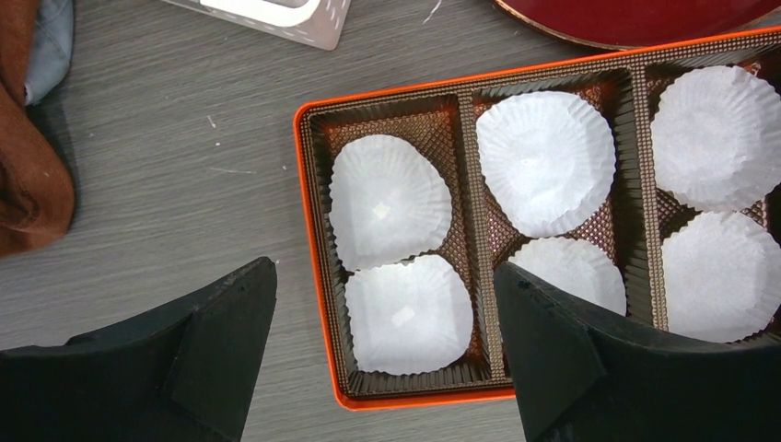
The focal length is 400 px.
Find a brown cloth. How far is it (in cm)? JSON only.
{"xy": [36, 186], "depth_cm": 29.5}
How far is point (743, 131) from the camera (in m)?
0.267
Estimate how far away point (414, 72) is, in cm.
29.1
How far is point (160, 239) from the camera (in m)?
0.318
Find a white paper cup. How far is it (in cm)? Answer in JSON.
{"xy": [391, 207], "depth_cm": 29.5}
